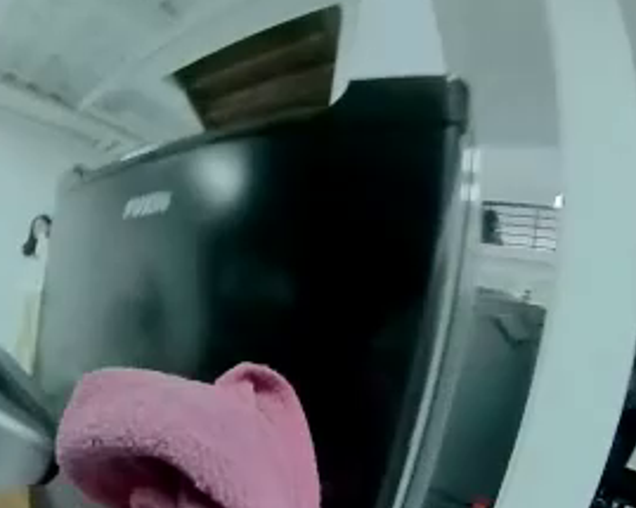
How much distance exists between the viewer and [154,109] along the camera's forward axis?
2.83 meters

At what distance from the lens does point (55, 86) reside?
260.8 centimetres

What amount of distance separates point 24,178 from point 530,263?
23.121 ft

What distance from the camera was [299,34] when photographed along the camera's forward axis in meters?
2.11

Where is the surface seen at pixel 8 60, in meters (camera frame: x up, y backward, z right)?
(1.759, -2.177, -2.275)

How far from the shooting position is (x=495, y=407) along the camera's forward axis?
1228 millimetres

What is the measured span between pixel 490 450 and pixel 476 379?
26.9cm

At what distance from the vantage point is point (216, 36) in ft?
6.67

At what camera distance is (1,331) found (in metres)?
2.22

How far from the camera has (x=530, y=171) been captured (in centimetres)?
631.6

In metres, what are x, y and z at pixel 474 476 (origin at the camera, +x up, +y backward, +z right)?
(-0.781, -1.164, 0.632)

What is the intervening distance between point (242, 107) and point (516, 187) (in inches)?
217.71

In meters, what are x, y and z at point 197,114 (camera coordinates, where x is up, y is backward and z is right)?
(1.119, -2.722, -0.878)

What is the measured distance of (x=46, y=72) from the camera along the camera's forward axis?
2421 mm

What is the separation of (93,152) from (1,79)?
3.586 ft

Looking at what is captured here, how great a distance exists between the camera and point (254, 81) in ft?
8.21

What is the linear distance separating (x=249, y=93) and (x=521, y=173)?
18.237 feet
